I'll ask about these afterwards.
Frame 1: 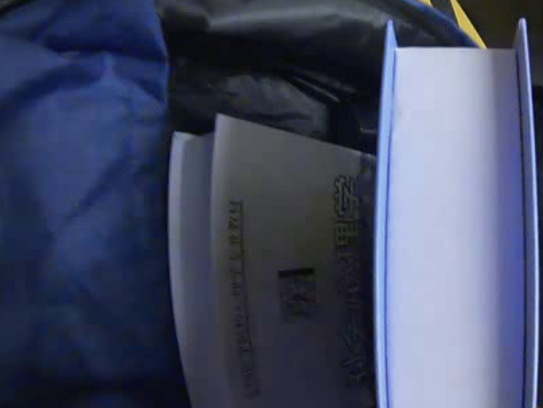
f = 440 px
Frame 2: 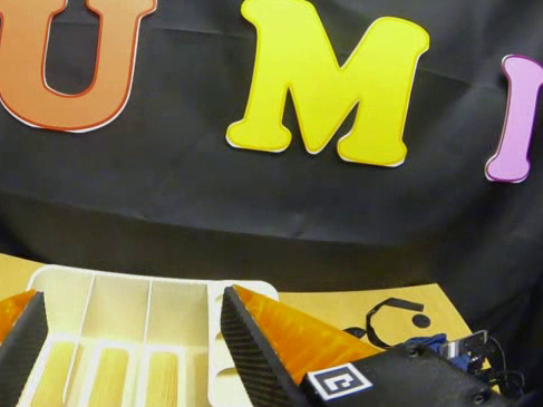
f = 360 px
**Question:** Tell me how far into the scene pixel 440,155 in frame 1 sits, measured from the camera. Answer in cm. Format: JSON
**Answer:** {"answer_cm": 10.0}

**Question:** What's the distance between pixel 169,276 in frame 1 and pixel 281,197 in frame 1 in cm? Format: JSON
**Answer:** {"answer_cm": 6.4}

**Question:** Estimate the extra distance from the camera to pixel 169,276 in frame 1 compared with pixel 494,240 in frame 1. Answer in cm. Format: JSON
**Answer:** {"answer_cm": 9.6}

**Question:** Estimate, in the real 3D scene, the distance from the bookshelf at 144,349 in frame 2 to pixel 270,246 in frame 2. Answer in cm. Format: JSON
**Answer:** {"answer_cm": 29.6}

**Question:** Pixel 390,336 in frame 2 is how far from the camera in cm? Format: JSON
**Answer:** {"answer_cm": 62.8}

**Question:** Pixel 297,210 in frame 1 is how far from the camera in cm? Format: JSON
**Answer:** {"answer_cm": 19.5}

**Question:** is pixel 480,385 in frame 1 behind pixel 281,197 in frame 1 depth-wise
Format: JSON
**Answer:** {"answer": false}

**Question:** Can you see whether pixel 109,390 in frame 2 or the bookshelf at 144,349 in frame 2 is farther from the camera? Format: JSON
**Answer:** {"answer": "bookshelf at 144,349 in frame 2"}

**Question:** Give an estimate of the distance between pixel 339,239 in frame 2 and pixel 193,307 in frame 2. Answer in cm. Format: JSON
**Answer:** {"answer_cm": 31.7}

